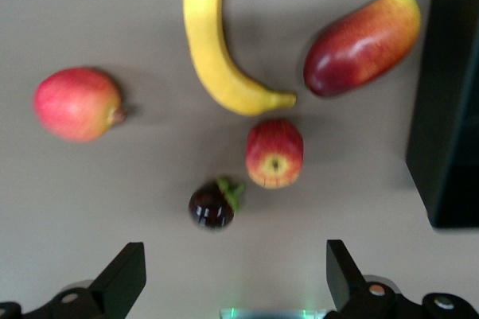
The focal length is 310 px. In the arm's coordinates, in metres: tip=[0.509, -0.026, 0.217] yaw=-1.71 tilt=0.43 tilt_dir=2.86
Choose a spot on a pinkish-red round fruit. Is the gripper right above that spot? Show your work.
Pinkish-red round fruit: at (77, 103)
Going straight down, the gripper lands at: (258, 101)
Offset right in the image ~ -0.177 m
Offset up in the image ~ 0.012 m
Image right, in the arm's axes = (cos(yaw), sin(yaw)) = (cos(-1.71), sin(-1.71)) = (-0.139, -0.990)
Image up, in the arm's axes = (-sin(yaw), cos(yaw)) = (0.990, -0.139)
Move = offset right * image right + offset up * image up = -0.177 * (-0.139, -0.990) + 0.012 * (0.990, -0.139) = (0.036, 0.174) m
Target = tip + move = (0.509, -0.026) + (0.036, 0.174) = (0.545, 0.148) m
Distance to move = sqrt(0.036**2 + 0.174**2) = 0.178 m
Lined up (within 0.02 m)? 0.178 >= 0.02, so no
